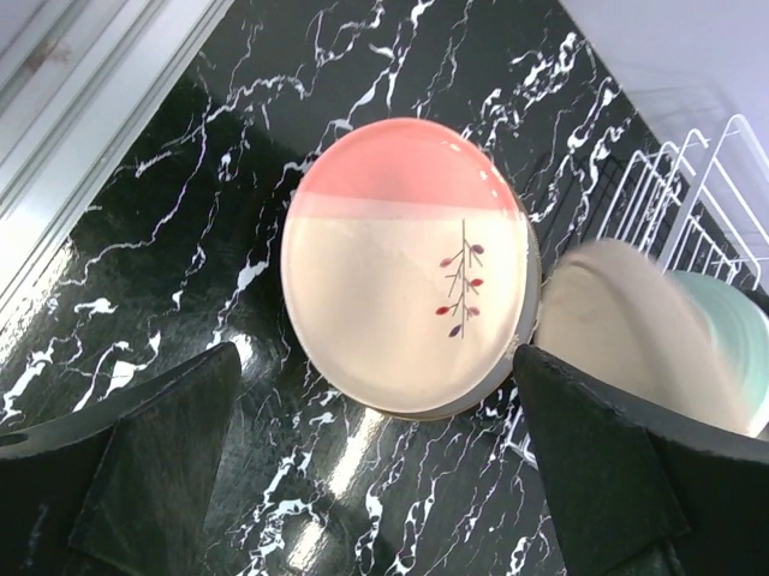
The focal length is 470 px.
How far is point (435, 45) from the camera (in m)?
0.411
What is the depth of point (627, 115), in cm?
54.6
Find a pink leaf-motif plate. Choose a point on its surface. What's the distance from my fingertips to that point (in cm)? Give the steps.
Where the fingertips would meet: at (380, 353), depth ≈ 14.9 cm
Pink leaf-motif plate: at (410, 249), depth ≈ 33.9 cm
Ahead = object depth - fingertip depth = 33.9 - 14.9 = 19.0 cm
Right of the fingertips ≈ 1.9 cm
Down from the fingertips ≈ -5.1 cm
Distance = √(ahead² + right² + down²) = √(19.0² + 1.9² + (-5.1)²) = 19.8 cm
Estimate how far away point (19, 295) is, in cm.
28.6
